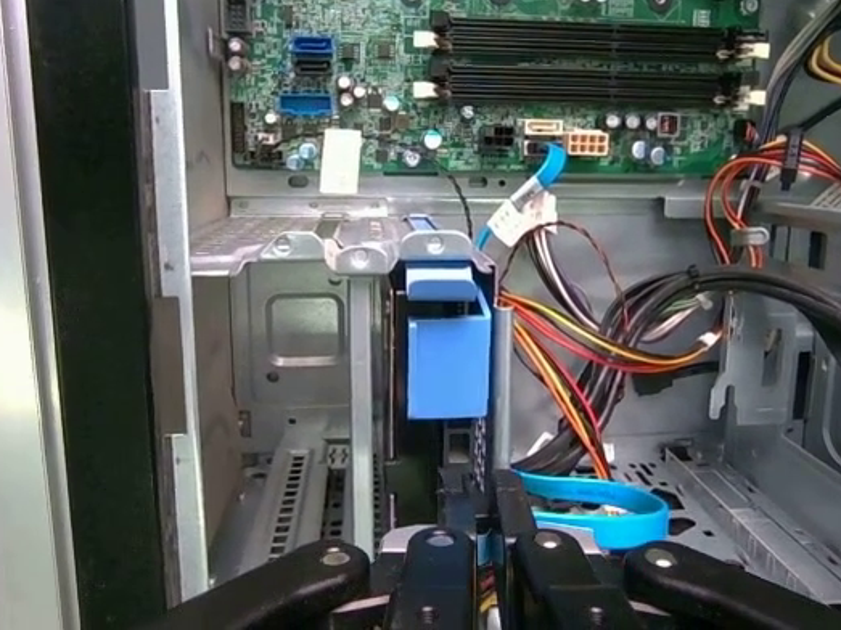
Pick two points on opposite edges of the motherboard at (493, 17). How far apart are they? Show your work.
Real size ~ 24.3 cm
Edge pixels: (224, 17), (758, 17)
Size in pixels = 758 - 224 = 534 px
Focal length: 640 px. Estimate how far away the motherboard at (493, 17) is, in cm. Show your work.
Depth = focal length * real size / size in pixels = 640 * 24.3 / 534 = 29.1 cm
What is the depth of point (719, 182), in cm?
29.5
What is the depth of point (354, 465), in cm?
16.5
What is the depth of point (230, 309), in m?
0.304
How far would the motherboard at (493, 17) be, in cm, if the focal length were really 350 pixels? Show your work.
Depth = focal length * real size / size in pixels = 350 * 24.3 / 534 = 15.9 cm
